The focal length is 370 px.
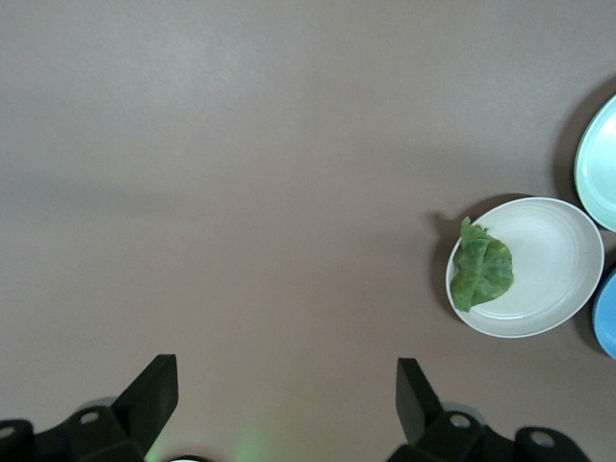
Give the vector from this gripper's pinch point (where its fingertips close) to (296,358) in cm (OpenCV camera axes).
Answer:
(-1.1, 12.4, 39.9)

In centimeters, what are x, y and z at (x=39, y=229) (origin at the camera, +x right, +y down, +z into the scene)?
(-37.3, -0.8, 50.9)

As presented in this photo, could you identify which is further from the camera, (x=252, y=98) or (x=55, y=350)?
(x=55, y=350)

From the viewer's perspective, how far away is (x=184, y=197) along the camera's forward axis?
487mm

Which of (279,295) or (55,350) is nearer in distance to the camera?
(279,295)

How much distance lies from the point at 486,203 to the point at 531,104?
126 millimetres

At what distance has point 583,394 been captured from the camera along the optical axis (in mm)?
567

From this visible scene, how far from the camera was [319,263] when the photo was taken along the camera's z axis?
512 millimetres

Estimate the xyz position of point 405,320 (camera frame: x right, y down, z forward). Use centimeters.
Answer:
(13.6, 12.3, 53.6)

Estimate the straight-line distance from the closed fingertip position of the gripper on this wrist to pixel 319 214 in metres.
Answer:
0.337

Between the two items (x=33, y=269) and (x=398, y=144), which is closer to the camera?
(x=398, y=144)

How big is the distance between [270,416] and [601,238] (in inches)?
20.96

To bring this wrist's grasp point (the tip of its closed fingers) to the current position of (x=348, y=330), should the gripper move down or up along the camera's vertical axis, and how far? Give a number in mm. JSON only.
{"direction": "down", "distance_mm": 77}

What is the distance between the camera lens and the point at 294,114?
1.475 ft

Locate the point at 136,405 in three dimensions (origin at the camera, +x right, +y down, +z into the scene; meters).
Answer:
(-0.055, 0.054, 0.117)

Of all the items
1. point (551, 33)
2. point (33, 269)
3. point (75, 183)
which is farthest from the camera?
point (33, 269)

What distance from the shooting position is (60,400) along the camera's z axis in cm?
60.6

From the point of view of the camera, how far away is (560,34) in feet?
1.354

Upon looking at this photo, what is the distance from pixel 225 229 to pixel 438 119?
30.2 cm

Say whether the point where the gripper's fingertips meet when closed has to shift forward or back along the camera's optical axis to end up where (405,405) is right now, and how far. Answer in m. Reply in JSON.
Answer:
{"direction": "back", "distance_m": 0.030}

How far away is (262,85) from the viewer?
44.0 cm

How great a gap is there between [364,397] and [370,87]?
452mm

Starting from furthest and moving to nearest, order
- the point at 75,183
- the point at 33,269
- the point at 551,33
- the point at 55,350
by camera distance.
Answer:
the point at 55,350, the point at 33,269, the point at 75,183, the point at 551,33

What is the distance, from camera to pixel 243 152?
466mm

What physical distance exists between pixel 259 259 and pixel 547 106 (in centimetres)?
40.3

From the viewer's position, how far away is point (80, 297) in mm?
542

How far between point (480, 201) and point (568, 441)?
0.419m
